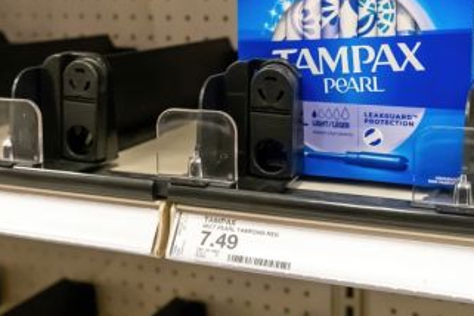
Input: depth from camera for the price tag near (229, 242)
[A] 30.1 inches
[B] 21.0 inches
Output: A
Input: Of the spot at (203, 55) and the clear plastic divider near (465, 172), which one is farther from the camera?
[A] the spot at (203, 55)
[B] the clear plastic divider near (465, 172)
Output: A
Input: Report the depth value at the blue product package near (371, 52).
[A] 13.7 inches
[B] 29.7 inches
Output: B
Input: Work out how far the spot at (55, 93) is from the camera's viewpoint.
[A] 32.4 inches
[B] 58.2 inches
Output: A
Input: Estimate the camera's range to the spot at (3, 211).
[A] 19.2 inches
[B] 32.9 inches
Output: B
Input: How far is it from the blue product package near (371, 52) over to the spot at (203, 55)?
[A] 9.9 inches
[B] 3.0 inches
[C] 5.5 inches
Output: A
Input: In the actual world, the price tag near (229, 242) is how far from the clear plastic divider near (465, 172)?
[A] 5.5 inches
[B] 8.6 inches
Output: A
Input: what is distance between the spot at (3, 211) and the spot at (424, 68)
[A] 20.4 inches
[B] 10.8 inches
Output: B
